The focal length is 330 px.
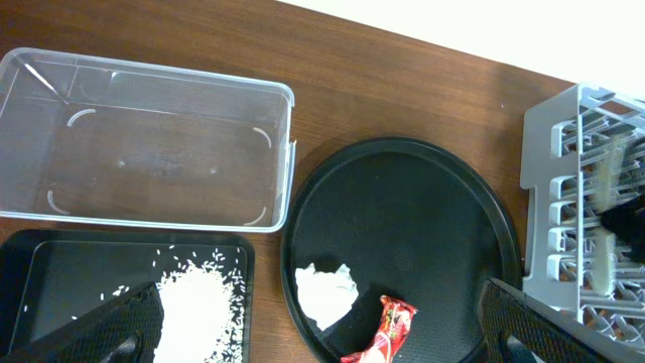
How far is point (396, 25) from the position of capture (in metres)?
0.59

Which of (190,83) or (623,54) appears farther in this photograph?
(623,54)

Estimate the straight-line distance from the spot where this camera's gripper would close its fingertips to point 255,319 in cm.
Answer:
36.5

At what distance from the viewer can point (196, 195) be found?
17.56 inches

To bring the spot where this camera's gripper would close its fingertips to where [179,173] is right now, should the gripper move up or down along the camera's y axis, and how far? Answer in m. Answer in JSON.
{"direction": "up", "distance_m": 0.045}

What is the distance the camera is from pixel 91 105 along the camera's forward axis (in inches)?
17.59

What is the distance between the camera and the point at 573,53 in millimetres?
599

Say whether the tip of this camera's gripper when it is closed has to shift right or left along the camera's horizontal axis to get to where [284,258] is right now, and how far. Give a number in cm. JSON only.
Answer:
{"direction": "left", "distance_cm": 5.4}

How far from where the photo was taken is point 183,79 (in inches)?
15.58

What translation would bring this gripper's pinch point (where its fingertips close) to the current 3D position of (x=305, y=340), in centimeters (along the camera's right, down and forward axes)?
(-2.4, 16.5, 31.4)

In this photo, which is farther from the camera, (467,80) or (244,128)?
(467,80)

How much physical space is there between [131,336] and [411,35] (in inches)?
25.44

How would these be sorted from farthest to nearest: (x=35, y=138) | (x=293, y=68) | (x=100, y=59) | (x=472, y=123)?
(x=472, y=123) → (x=293, y=68) → (x=35, y=138) → (x=100, y=59)

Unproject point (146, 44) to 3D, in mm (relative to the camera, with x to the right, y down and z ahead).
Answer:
(-274, -210, 496)

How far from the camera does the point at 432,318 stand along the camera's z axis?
465 mm

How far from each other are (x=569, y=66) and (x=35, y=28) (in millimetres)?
905

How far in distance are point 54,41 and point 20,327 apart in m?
0.38

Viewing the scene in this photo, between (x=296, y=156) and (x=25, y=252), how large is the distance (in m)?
0.35

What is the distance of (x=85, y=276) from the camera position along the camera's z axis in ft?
1.28

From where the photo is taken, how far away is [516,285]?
1.614 feet

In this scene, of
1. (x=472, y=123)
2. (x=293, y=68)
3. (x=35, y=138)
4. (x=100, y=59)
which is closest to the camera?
(x=100, y=59)

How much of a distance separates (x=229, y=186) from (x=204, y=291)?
0.468ft

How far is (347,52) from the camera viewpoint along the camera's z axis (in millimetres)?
568

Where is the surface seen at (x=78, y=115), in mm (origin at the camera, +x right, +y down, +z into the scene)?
(-339, -91, 443)

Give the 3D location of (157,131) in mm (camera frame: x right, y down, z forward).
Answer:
(-237, -71, 459)

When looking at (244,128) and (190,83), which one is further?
(244,128)

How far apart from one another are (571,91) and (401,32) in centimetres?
29.8
